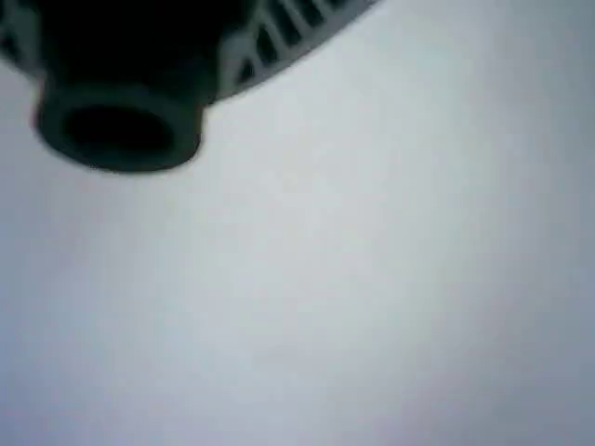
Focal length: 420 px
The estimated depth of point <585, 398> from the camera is 256 millimetres.
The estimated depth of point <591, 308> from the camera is 278 millimetres.
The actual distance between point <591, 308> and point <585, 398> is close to 58 millimetres.
